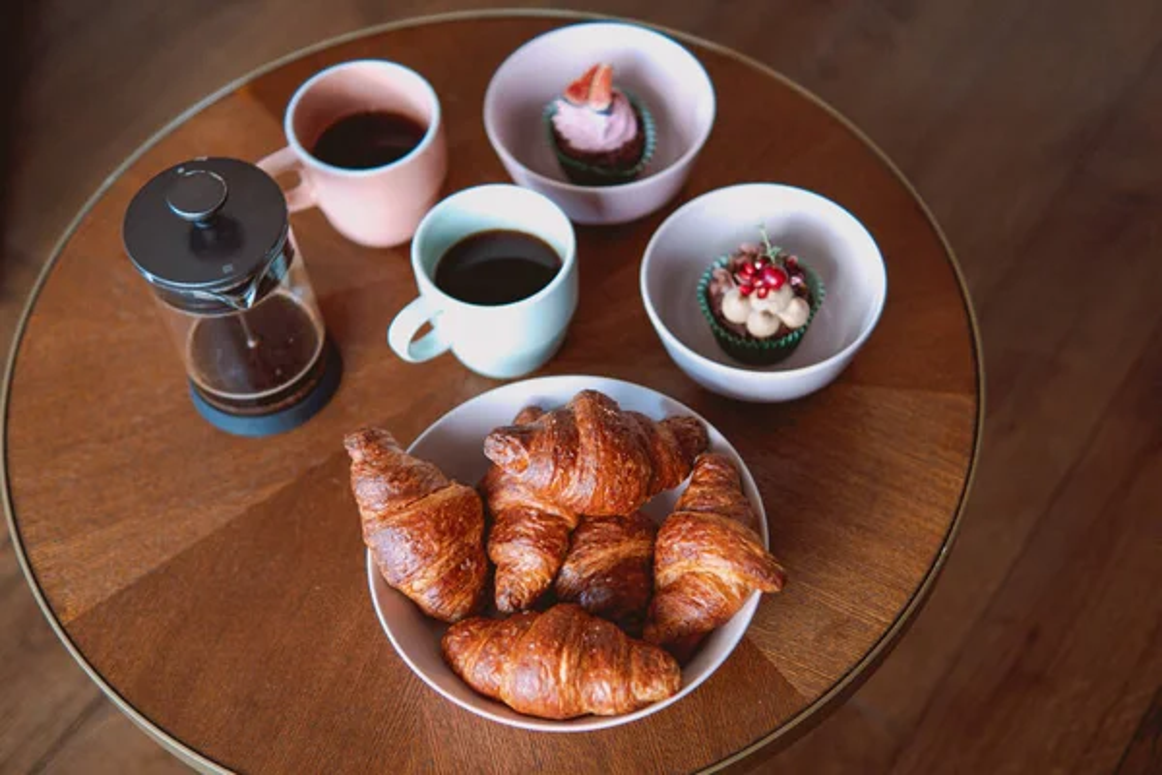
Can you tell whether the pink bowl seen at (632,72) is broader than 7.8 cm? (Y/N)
Y
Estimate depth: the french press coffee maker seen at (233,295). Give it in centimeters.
about 89.7 cm
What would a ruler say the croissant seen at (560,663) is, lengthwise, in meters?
about 0.122 m
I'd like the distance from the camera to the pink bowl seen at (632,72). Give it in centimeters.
about 111.6 cm
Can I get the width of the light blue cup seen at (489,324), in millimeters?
about 98 mm
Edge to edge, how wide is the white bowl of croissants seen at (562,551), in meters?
about 0.222 m
